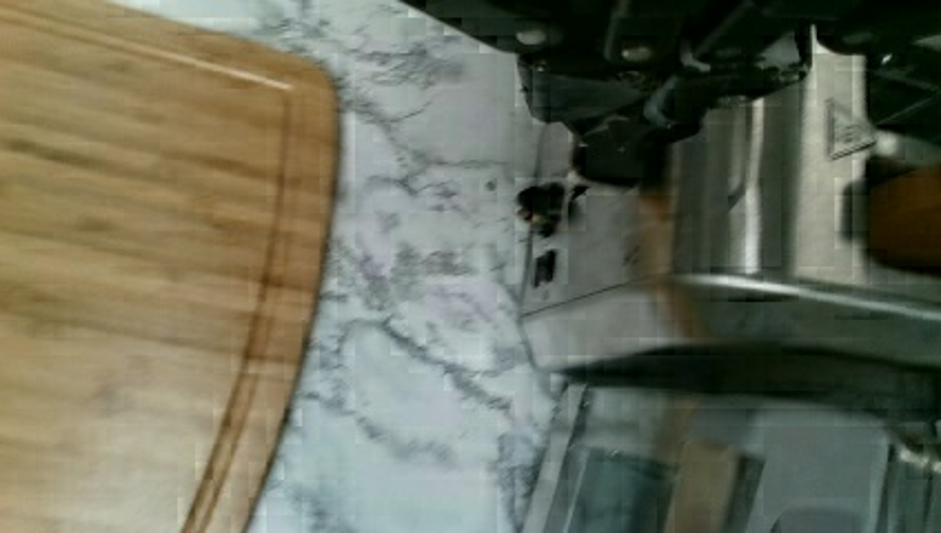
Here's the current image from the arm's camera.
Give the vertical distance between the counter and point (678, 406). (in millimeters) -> 124
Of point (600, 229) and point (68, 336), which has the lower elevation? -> point (68, 336)
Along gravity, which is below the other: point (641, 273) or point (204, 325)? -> point (204, 325)
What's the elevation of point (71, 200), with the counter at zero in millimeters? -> 18
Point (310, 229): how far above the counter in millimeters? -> 18
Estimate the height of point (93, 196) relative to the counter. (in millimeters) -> 18
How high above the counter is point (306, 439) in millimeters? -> 0
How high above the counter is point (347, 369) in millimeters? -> 0
